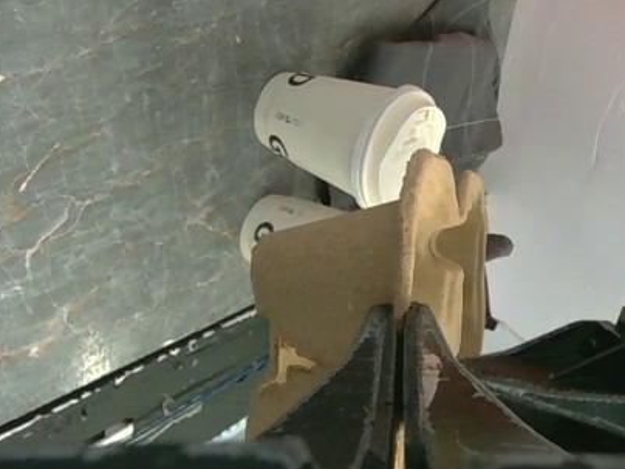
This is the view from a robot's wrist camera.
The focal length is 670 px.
Could you estimate how far the point at [132, 152] is from the camera? (in m) Just the number.
Answer:
0.431
What's farther from the viewpoint: the point at [426, 418] or the point at [218, 167]?
Answer:
point at [218, 167]
Between the point at [551, 110] and the point at [467, 205], what's closest to the camera?
Answer:
point at [467, 205]
At what distance from the camera does the point at [563, 154] appear? (in m) Just the number.
Answer:
0.841
Looking at this photo, what's the depth of the point at [554, 76]? (in m) Just the number.
Answer:
0.821
Any idea how far the point at [426, 418] is from the point at [554, 76]? (in m) Just the number.
Answer:
0.829
Find the real distance, not the image one, between the point at [467, 205] and the point at [563, 154]. (in m) Just the number.
Answer:
0.725
